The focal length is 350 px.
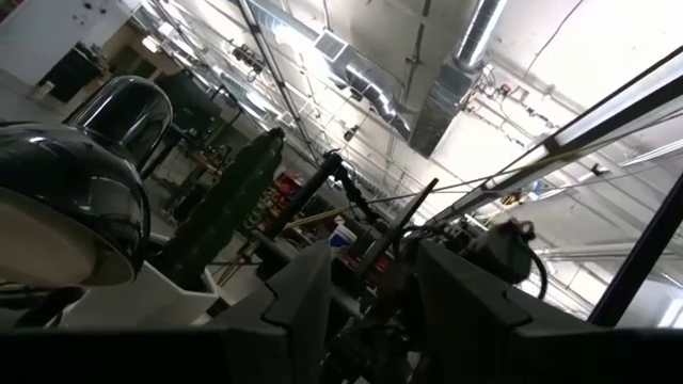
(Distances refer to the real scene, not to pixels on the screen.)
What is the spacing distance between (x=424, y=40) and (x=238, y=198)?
3.15 m

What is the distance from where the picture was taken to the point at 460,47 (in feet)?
8.23

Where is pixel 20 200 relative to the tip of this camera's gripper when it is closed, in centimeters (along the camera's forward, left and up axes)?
(5.6, 16.7, 1.7)

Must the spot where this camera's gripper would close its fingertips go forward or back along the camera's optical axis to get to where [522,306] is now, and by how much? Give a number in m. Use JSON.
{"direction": "back", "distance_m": 0.045}

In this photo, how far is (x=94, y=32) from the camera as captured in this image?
170.94 inches

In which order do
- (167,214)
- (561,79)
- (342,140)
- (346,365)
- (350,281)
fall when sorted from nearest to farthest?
(346,365) → (350,281) → (561,79) → (167,214) → (342,140)

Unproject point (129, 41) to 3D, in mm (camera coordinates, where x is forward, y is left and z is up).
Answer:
(4835, 3040, 2184)

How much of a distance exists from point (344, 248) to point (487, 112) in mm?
2418

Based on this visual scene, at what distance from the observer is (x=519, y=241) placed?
36.3 cm

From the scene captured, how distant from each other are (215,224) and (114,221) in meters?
0.24

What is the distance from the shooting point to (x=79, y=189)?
0.19 m

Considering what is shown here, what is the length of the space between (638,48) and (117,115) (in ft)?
9.14

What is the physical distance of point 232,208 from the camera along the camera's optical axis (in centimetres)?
44.9

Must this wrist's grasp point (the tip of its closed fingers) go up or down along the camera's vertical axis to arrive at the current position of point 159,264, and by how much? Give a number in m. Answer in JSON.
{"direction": "down", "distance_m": 0.066}

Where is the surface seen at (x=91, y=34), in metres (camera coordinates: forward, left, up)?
(4.317, 3.202, 2.032)

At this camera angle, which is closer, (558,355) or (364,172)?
(558,355)

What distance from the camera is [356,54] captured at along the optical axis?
12.001 ft

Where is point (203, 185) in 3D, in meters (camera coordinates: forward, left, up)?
(3.725, 1.526, 0.111)

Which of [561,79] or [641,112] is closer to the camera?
[641,112]

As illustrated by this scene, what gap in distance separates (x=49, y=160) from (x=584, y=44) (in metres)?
2.88

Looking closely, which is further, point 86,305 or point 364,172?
point 364,172

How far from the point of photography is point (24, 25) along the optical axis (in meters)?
3.80

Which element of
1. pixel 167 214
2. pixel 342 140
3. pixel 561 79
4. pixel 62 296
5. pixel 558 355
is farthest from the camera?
pixel 342 140

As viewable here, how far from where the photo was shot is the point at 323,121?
5.31m

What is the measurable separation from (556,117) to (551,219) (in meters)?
1.72

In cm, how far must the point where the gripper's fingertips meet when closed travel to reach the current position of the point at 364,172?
552.5

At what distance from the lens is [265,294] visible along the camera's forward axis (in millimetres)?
69
